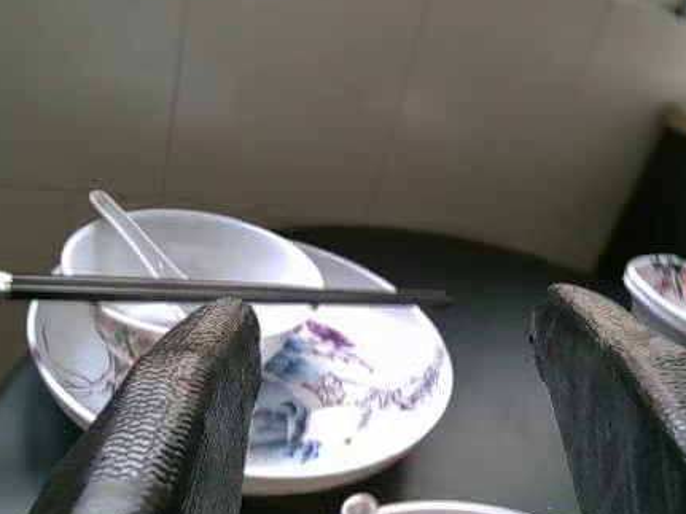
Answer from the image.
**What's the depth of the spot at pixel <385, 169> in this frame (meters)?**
It's 0.597 meters away.

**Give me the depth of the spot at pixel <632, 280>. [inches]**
Maybe 19.3 inches.

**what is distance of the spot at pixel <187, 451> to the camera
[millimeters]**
The camera is 62 millimeters from the spot at pixel <187, 451>.

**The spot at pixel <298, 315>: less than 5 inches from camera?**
no

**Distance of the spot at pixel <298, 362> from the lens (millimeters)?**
I'd estimate 362 millimeters.

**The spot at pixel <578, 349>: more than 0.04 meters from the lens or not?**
yes

